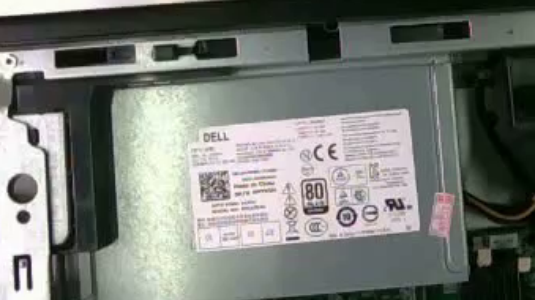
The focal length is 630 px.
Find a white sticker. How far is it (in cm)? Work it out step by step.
Pixel: (299, 179)
Endpoints: (192, 191), (413, 169)
Span in the image = sqrt((413 - 192)**2 + (191 - 169)**2) = 222 px
Physical span ~ 7.7 cm
Distance = focal length * physical span / span in the image = 630 * 7.7 / 222 = 21.9 cm
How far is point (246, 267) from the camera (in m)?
0.214
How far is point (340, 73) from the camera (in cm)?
21.7
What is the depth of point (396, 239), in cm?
21.5
